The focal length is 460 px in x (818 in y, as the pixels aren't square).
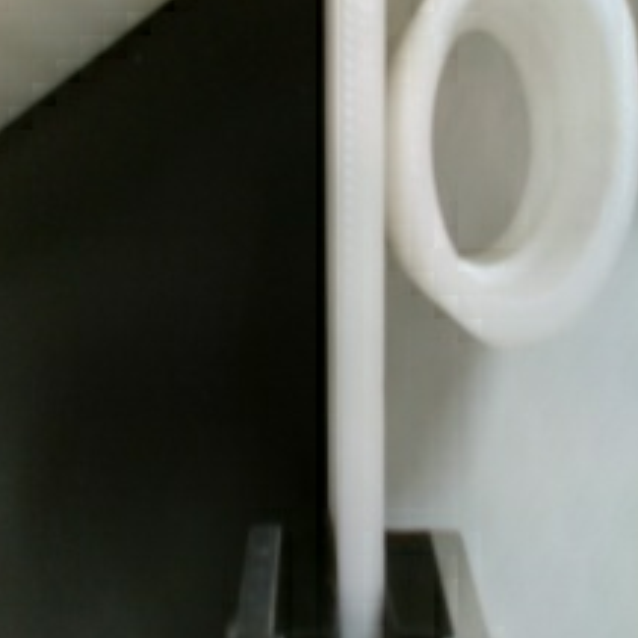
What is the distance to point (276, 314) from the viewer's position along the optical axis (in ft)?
0.309

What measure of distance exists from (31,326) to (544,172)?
0.315 ft

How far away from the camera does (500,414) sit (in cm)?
8.1

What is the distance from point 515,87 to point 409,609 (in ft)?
0.163

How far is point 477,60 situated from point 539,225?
1.8 cm

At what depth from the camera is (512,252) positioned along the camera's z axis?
70mm

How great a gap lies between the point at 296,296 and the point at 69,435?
49 millimetres

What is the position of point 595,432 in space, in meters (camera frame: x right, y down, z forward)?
(0.048, 0.011, 0.081)

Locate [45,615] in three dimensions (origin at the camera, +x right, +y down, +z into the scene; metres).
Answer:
(-0.057, 0.035, 0.098)

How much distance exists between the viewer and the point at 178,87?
0.091 metres

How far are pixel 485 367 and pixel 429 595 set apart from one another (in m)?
0.027

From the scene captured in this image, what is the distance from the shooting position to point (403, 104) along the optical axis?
61 millimetres

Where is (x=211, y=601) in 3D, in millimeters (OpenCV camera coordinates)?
(-23, 33, 98)

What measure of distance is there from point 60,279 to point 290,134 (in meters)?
0.048

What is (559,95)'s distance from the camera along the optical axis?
0.071 metres

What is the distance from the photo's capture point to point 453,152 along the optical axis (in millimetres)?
77

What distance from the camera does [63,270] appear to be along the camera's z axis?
93 millimetres

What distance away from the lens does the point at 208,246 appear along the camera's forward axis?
0.304 feet

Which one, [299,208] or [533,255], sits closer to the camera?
[533,255]
